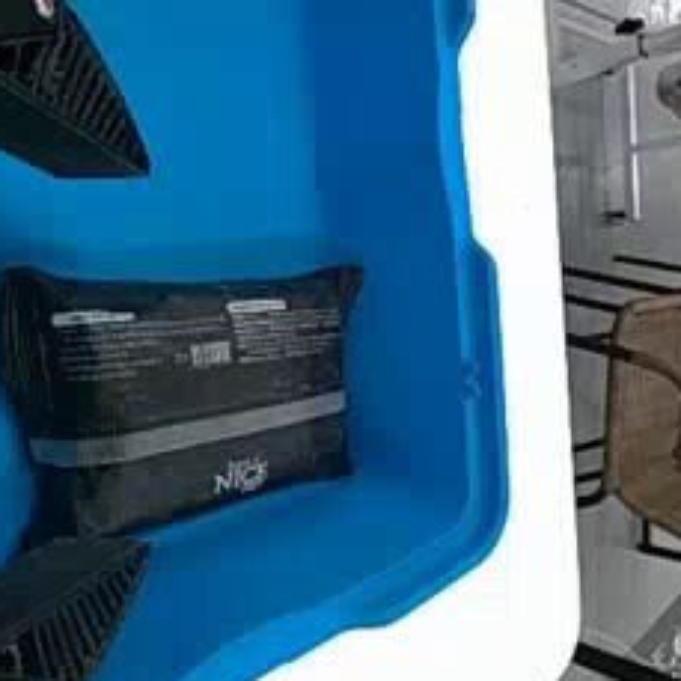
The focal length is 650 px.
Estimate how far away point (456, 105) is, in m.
0.25
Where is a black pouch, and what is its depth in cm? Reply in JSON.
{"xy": [170, 379], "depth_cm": 20.2}
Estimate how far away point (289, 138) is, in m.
0.27
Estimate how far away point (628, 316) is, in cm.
121.2
